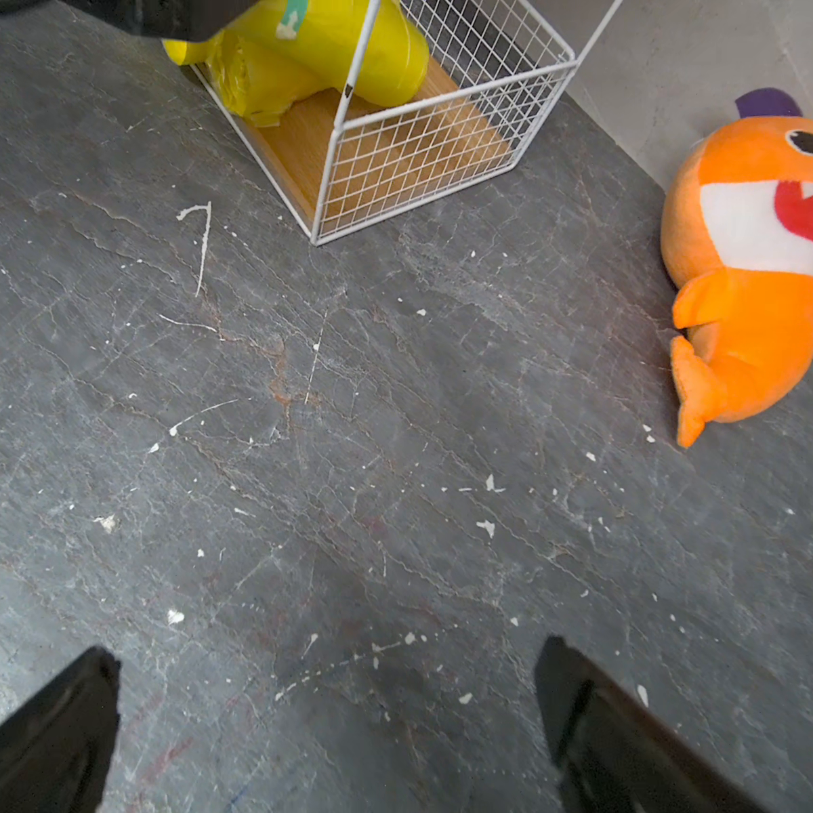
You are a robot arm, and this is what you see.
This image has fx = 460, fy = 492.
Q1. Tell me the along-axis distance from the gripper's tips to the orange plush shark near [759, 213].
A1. In the gripper's forward direction, the gap from the tips to the orange plush shark near [759, 213] measures 0.251 meters.

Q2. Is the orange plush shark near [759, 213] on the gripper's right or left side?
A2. To line up with the orange plush shark near [759, 213], the gripper must shift right.

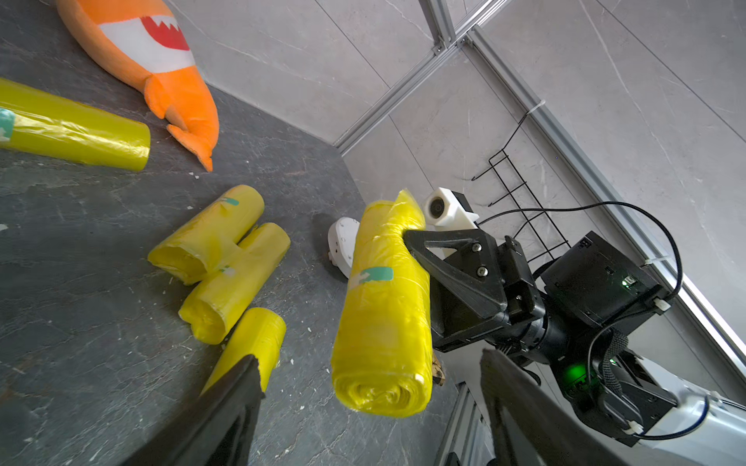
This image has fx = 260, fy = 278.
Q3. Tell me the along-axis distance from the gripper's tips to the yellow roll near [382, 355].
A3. In the gripper's forward direction, the gap from the tips to the yellow roll near [382, 355] measures 0.021 meters.

